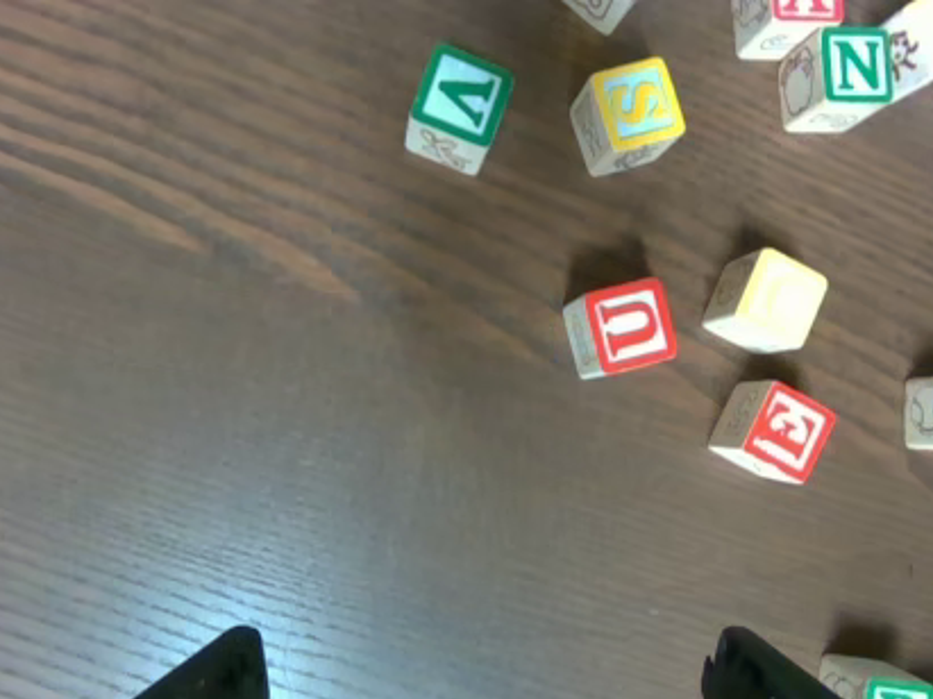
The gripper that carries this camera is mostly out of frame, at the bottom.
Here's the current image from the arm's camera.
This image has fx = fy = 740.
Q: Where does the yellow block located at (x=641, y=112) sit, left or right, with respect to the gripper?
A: Going by the photo, right.
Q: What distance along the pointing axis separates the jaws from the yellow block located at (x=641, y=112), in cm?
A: 21.8cm or so.
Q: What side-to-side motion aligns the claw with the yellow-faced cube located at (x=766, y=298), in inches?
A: Just about 4.2in to the right.
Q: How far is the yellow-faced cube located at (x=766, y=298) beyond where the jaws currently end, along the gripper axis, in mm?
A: Looks like 194mm.
